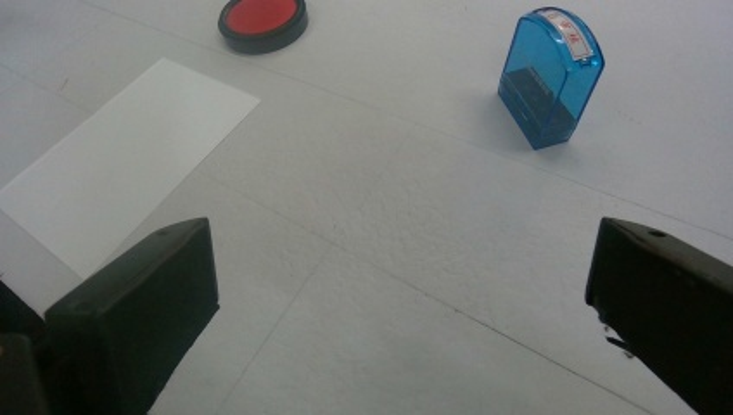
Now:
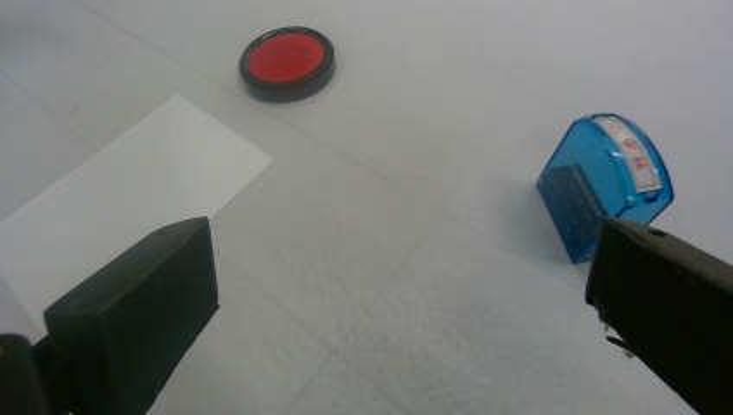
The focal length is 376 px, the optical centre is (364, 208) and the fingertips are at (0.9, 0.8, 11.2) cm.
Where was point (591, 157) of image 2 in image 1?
[536, 46]
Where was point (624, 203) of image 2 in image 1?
[565, 74]
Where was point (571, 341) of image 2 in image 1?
[538, 209]
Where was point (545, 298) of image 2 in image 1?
[513, 179]
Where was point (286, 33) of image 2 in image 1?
out of view
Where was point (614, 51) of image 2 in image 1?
out of view
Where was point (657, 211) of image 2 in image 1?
[594, 78]
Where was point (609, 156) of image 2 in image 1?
[551, 40]
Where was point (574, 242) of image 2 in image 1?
[533, 130]
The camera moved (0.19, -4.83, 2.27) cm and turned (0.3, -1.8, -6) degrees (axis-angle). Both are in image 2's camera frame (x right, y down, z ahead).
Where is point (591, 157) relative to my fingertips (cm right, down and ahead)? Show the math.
In image 1: (536, 46)
Lens distortion: small
With the camera's turn undone = (536, 46) rotated by (-0.3, 1.8, 6) degrees = (566, 66)
Disparity in y = 66 − 157 = -91 px
Pixels from centre = 66 − 208 = -142 px
Depth = (focal length × move down − pixels from centre × move ahead) ÷ disparity = (376 × (-4.83) − (-142) × 2.27) ÷ (-91) = (-1816.08 − (-322.34)) ÷ (-91) = -1493.74 ÷ (-91) = 16.4 cm
Right of the camera = (x − centre x) × depth ÷ focal length = (591 − 364) × 16.4 ÷ 376 = 9.9 cm
Down from the camera = (y − centre y) × depth ÷ focal length = (157 − 208) × 16.4 ÷ 376 = -2.2 cm
Offset = (right, down, depth) − fingertips = (9.9, -2.2, 16.4) − (0.9, 0.8, 11.2) = (9.0, -3.0, 5.2) cm
Would closing now pinch that exact spot? no
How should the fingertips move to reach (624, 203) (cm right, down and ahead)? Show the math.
In image 1: (565, 74)
Lens distortion: small
With the camera's turn undone = (565, 74) rotated by (-0.3, 1.8, 6) degrees = (593, 97)
Disparity in y = 97 − 203 = -106 px
Pixels from centre = 97 − 208 = -111 px
Depth = (focal length × move down − pixels from centre × move ahead) ÷ disparity = (376 × (-4.83) − (-111) × 2.27) ÷ (-106) = (-1816.08 − (-251.97)) ÷ (-106) = -1564.11 ÷ (-106) = 14.8 cm
Right of the camera = (x − centre x) × depth ÷ focal length = (624 − 364) × 14.8 ÷ 376 = 10.2 cm
Down from the camera = (y − centre y) × depth ÷ focal length = (203 − 208) × 14.8 ÷ 376 = -0.2 cm
Offset = (right, down, depth) − fingertips = (10.2, -0.2, 14.8) − (0.9, 0.8, 11.2) = (9.3, -1.0, 3.6) cm
Would closing now pinch that exact spot? no
